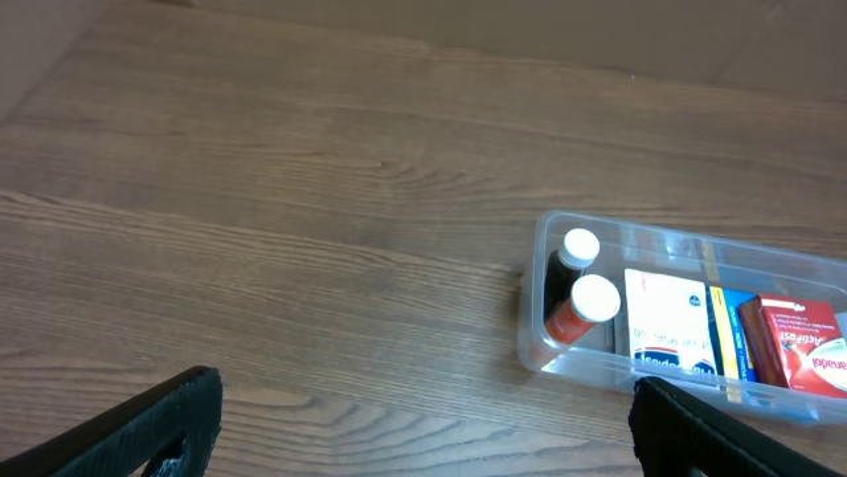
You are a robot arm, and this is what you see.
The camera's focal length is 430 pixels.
Is the container at (731, 264) nearer the camera than the round white cap at (596, 297), or is it the reverse?
The round white cap.

What does the round white cap at (596, 297) measure across in meters? A rough figure will do.
Approx. 0.04 m.

How far is the red ActiFast box at (792, 330) located from the container at (731, 264) in meters? A rough figure will do.
Approx. 0.07 m.

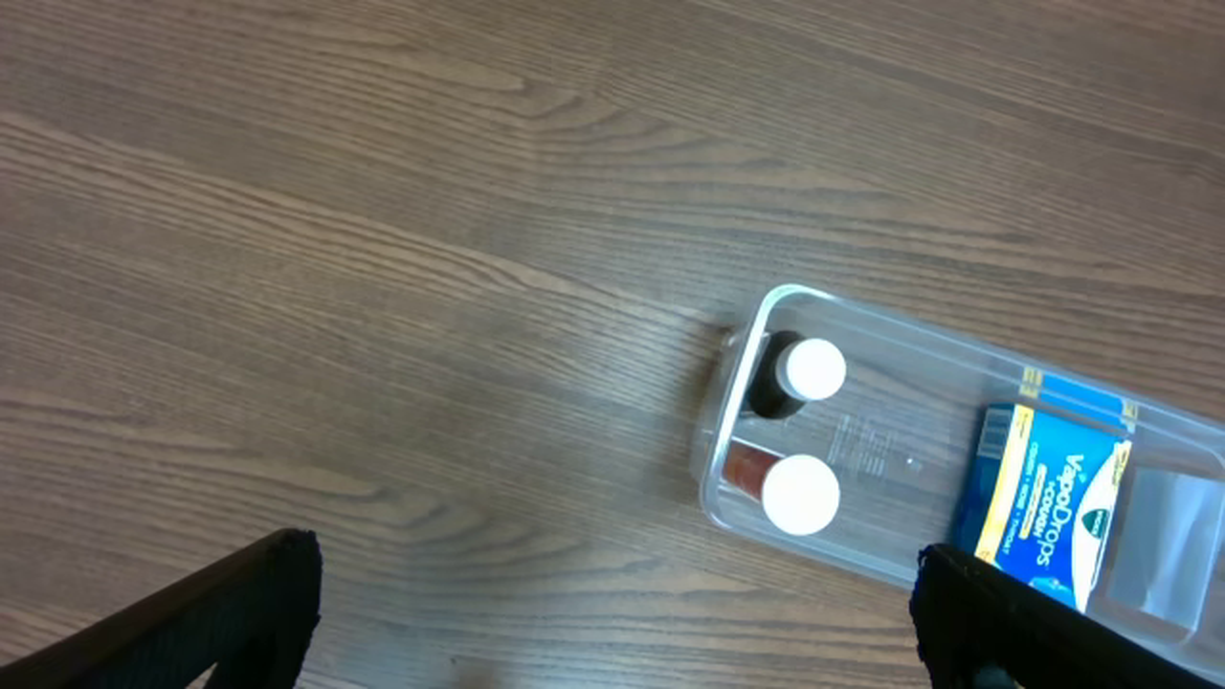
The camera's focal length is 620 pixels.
Is the round white cap at (801, 490) nearer the camera than the container at (890, 429), or is it the reverse?
The round white cap.

How far is the container at (890, 429) located from the round white cap at (801, 490) in meters? A rough figure will do.
Approx. 0.18 m.

